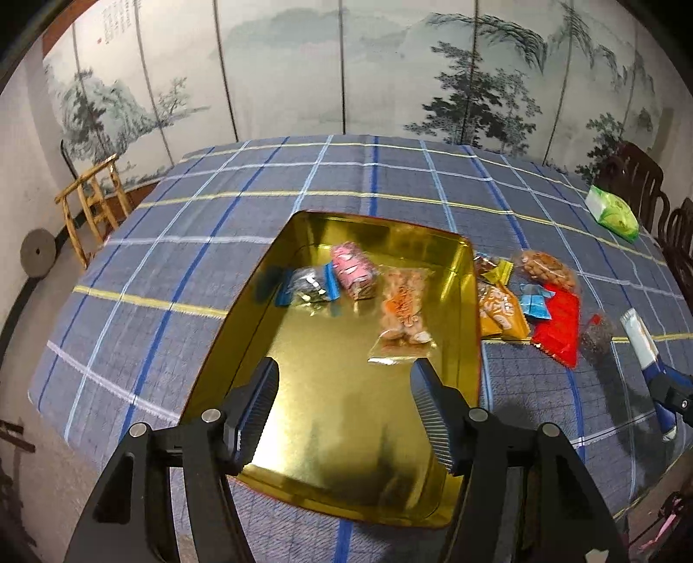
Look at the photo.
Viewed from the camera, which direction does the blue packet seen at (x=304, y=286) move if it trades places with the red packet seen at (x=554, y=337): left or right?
Right.

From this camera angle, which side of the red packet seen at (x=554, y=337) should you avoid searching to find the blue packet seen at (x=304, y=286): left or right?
Right.

